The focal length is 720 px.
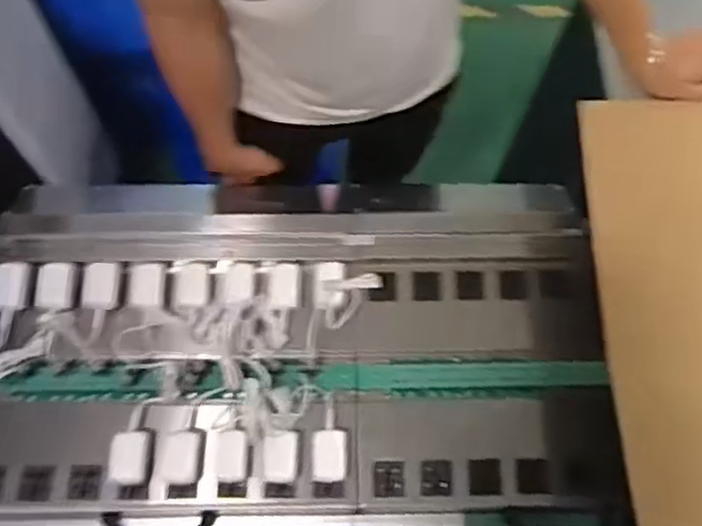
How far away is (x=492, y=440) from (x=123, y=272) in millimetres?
533

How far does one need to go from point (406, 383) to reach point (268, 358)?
0.597 ft

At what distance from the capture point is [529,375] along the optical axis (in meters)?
0.93

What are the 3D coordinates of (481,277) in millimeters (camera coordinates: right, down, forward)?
(181, 19, 999)

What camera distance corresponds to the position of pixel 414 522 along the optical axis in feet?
2.97

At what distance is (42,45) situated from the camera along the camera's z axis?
3.799 feet

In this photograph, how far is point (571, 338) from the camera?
1.00 metres

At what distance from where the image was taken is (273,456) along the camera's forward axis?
0.90 meters

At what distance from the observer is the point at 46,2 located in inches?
46.96

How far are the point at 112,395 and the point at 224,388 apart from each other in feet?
0.51

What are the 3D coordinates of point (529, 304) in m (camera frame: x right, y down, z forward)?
(0.250, 0.057, 1.007)

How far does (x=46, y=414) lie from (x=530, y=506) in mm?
656

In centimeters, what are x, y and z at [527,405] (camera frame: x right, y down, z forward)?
(23.0, 18.4, 94.5)

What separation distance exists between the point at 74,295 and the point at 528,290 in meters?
0.61

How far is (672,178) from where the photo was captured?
2.689ft

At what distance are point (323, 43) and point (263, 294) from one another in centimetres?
34.7

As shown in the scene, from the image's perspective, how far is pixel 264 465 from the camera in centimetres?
89.3

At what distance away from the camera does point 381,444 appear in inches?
36.22
